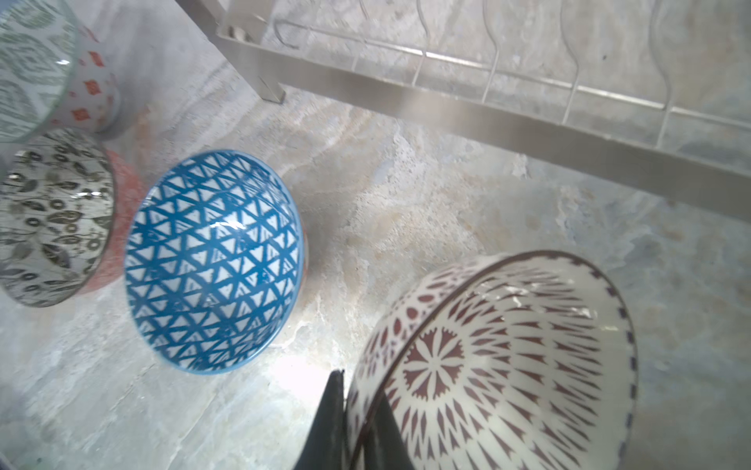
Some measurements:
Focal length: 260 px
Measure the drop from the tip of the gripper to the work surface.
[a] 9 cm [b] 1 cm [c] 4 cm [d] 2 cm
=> [a]
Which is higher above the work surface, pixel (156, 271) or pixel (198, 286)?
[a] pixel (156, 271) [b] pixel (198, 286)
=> [a]
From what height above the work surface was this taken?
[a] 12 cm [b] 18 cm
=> [b]
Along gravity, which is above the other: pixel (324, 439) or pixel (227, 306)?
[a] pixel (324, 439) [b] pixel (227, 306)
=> [a]
